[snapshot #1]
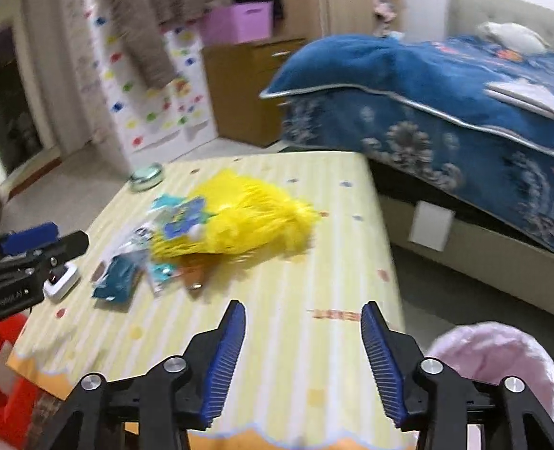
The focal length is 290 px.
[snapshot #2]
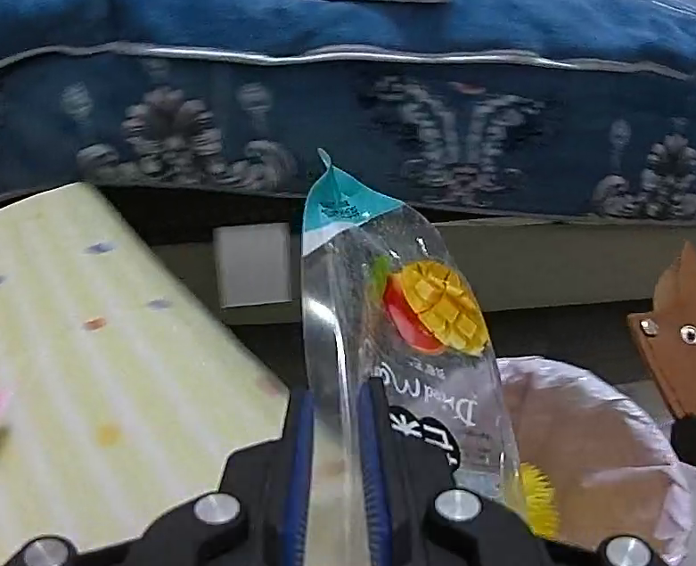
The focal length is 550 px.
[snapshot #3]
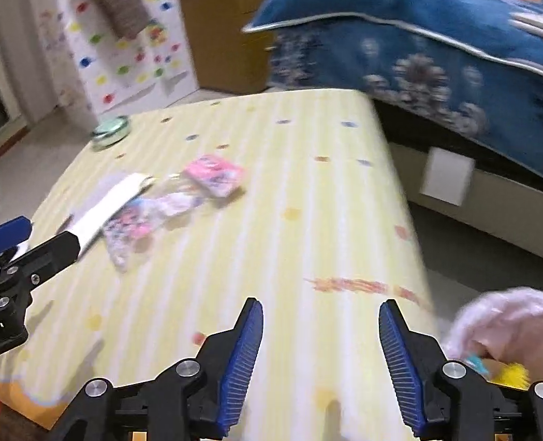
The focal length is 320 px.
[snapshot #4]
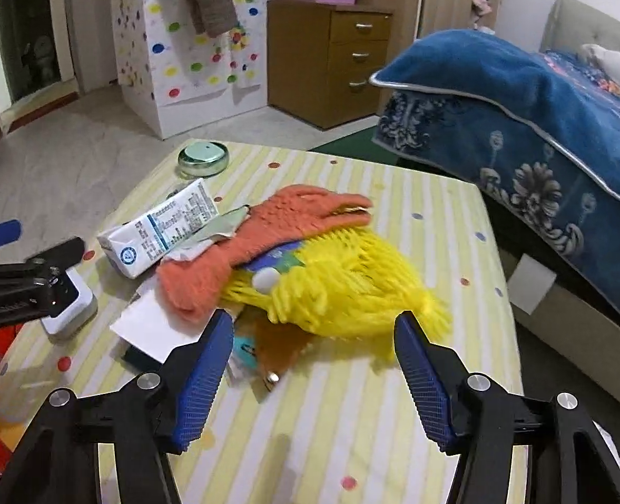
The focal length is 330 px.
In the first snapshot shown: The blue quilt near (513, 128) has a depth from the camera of 335 millimetres.
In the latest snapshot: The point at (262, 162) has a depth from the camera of 422 millimetres.
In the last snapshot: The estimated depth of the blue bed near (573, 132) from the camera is 321 millimetres.
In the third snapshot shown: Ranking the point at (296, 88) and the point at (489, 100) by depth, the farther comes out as the point at (296, 88).
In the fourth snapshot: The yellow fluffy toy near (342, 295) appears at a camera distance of 191 millimetres.
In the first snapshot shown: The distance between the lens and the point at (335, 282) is 285 millimetres.
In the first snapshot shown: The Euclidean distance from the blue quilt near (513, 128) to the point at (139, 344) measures 584 millimetres.
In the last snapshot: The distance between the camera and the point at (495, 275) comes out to 306 millimetres.
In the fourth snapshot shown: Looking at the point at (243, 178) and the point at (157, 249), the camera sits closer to the point at (157, 249).
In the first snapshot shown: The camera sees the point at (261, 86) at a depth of 1382 millimetres.
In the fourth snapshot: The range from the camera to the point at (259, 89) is 1531 millimetres.
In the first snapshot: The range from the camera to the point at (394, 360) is 76 millimetres.
